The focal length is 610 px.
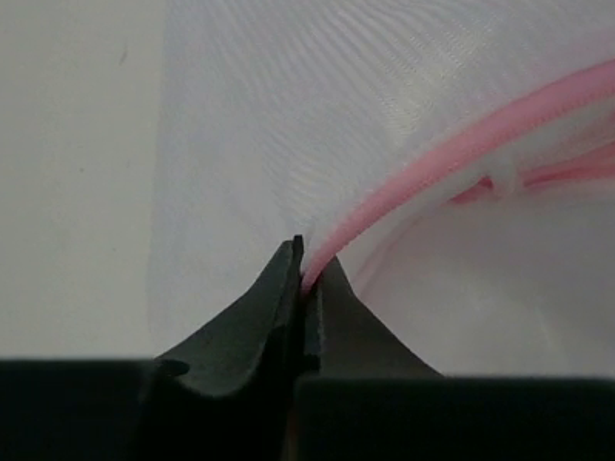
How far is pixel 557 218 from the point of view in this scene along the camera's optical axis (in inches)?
7.32

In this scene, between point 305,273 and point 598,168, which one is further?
point 598,168

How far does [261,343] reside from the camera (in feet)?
0.286

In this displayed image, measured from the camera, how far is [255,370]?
2.87 inches

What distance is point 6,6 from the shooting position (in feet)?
0.935

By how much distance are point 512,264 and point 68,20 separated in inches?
8.58

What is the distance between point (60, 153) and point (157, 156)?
6.1 centimetres

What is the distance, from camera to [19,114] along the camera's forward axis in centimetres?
30.3

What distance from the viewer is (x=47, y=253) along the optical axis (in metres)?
0.324

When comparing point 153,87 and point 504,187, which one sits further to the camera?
point 153,87

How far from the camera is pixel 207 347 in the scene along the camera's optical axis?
0.085 metres

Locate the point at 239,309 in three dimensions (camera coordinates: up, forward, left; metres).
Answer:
(-0.013, 0.102, 0.011)

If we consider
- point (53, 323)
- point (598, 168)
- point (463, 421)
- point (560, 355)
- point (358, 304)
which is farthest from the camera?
point (53, 323)

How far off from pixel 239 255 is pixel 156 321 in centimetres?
7.7

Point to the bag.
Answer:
(460,40)

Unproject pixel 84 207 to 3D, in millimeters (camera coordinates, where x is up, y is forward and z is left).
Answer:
(12, 301, 110)

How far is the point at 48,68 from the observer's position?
28.4 centimetres

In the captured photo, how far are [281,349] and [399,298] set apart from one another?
13.7 cm
